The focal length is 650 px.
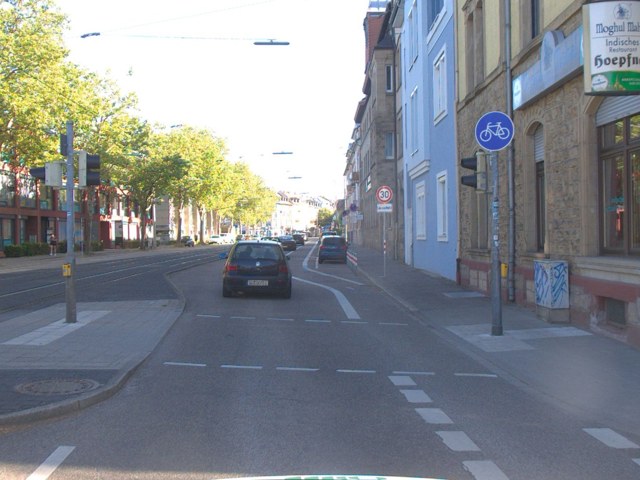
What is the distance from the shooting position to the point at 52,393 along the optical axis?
5.95 meters

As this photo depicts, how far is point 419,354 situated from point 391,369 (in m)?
1.09

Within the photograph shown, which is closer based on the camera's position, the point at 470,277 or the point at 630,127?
the point at 630,127

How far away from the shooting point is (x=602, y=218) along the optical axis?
10639 mm

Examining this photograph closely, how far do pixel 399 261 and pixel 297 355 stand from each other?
86.3 feet

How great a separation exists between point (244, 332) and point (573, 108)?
21.8ft

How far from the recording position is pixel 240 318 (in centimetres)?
1211

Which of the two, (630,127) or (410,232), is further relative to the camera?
(410,232)

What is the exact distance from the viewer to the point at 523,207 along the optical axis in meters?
14.1

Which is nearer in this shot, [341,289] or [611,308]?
[611,308]

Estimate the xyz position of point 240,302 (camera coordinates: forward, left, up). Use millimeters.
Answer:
(14870, 1839, -1376)

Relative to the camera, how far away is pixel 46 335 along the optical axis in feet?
31.5

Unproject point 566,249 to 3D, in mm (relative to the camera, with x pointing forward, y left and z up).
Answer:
(11629, -4385, -150)

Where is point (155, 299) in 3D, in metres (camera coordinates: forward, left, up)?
(14.36, 3.69, -1.26)

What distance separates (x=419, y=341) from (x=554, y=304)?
9.11ft

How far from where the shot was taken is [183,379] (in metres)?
7.04

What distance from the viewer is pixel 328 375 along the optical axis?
7396mm

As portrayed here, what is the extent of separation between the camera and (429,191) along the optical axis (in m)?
25.0

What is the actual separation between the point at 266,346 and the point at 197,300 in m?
6.16

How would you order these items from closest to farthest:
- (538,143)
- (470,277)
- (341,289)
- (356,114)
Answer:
(538,143) → (470,277) → (341,289) → (356,114)

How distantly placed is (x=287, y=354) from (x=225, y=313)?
4.39 meters

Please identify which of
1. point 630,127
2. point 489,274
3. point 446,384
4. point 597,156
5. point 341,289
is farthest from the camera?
point 341,289

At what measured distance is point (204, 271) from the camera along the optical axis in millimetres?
27618
